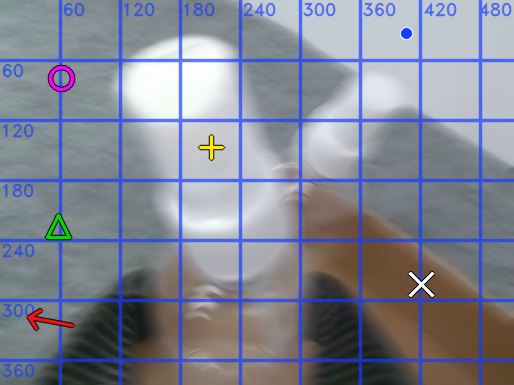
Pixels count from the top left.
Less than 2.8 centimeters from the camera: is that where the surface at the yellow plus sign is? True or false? false
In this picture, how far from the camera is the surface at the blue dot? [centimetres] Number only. 33.4
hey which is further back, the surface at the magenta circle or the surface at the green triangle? surface at the magenta circle
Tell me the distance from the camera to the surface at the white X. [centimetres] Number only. 23.1
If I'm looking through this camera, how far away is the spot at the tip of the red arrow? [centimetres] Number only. 23.0
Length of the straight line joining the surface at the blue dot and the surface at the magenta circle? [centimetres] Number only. 24.8
